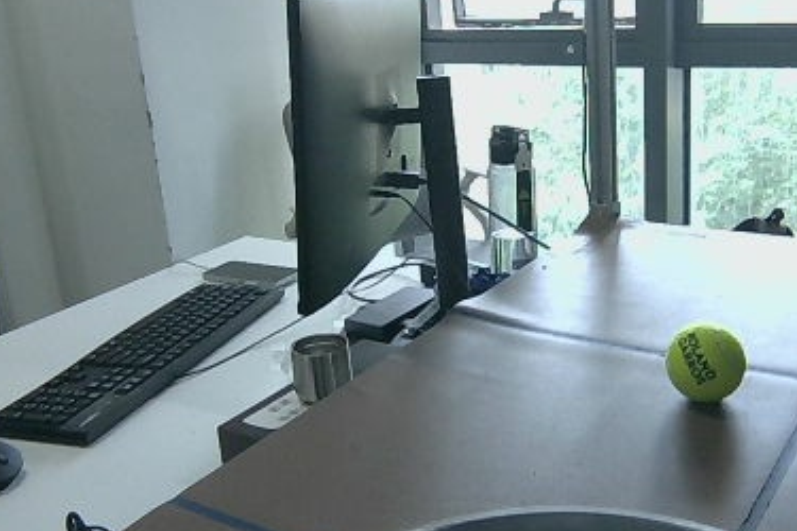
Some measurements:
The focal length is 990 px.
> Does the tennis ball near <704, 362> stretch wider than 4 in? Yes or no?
no
